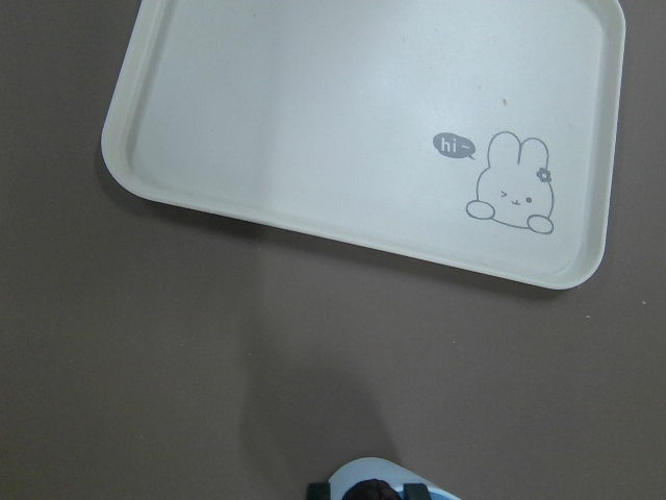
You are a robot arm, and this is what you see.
Q1. Which is farther out, the spot at pixel <597, 126> or the spot at pixel <69, 341>?
A) the spot at pixel <69, 341>
B) the spot at pixel <597, 126>
A1. B) the spot at pixel <597, 126>

Q2. The spot at pixel <517, 185> is how far from the camera?
A) 312 millimeters
B) 501 millimeters
C) 194 millimeters
D) 120 millimeters
A2. A) 312 millimeters

Q3. what depth is the spot at pixel <427, 169> at
A) 304 millimeters
B) 152 millimeters
A3. A) 304 millimeters

